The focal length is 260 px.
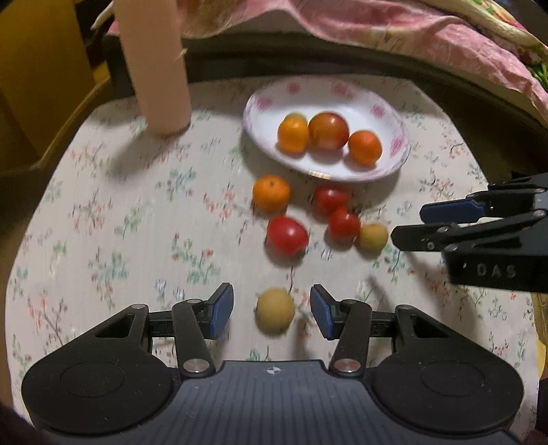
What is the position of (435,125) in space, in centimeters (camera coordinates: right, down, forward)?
(24.7, -16.0, 31.0)

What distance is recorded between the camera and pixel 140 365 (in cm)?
5.5

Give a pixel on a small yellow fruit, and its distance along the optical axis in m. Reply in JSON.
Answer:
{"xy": [274, 314], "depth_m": 0.169}

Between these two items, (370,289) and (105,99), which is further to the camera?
(105,99)

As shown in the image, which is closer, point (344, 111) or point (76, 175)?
point (76, 175)

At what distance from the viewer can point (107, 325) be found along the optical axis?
0.07 metres

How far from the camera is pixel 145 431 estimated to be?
0.04 metres

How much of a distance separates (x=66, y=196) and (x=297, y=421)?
308 millimetres

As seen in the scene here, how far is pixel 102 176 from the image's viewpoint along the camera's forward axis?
0.778 feet

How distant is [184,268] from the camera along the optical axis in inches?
7.82

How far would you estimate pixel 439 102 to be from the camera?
1.045 feet

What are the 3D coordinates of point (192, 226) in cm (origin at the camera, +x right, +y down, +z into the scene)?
(-7.1, -0.4, 21.8)

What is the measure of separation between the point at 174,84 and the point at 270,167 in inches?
5.35

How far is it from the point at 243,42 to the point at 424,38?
0.25 m

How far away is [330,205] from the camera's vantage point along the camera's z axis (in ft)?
0.70

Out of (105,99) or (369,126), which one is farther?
(105,99)

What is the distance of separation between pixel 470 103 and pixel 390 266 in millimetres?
380

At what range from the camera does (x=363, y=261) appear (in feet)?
0.69
